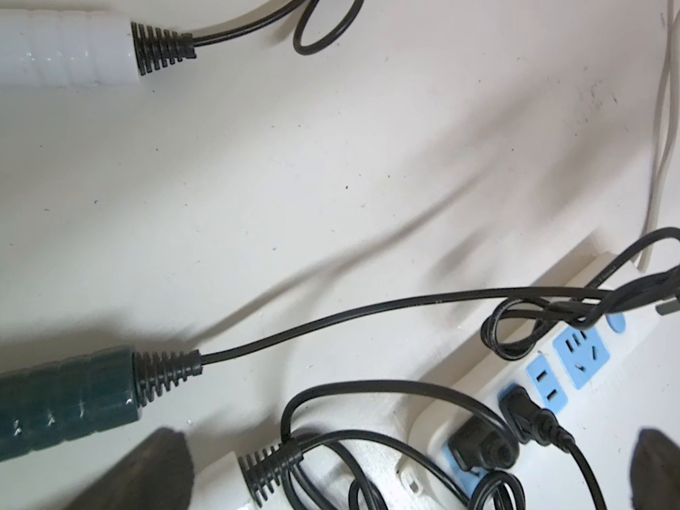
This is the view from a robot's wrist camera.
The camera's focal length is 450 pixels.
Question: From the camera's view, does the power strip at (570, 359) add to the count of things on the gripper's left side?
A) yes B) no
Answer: B

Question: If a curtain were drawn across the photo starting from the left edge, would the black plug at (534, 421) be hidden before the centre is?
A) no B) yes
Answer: A

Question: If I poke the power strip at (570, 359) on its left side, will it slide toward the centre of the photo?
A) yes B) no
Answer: B

